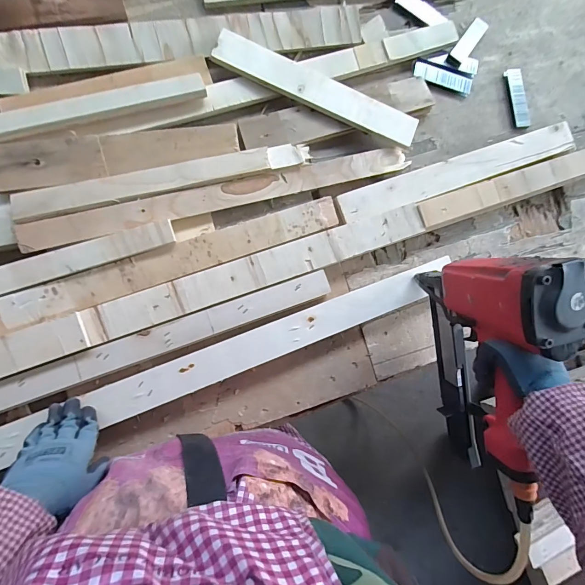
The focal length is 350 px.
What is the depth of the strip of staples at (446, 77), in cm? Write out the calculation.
Edge pixels: (413, 66), (471, 88)
Actual size ~ 10.7 cm
Apparent size = sqrt((471 - 413)**2 + (88 - 66)**2) = 62 px
Depth = focal length * actual size / apparent size = 350 * 10.7 / 62 = 60.4 cm
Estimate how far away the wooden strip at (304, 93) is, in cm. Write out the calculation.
Edge pixels: (216, 45), (414, 135)
Actual size ~ 34.0 cm
Apparent size = sqrt((414 - 216)**2 + (135 - 45)**2) = 217 px
Depth = focal length * actual size / apparent size = 350 * 34.0 / 217 = 54.8 cm
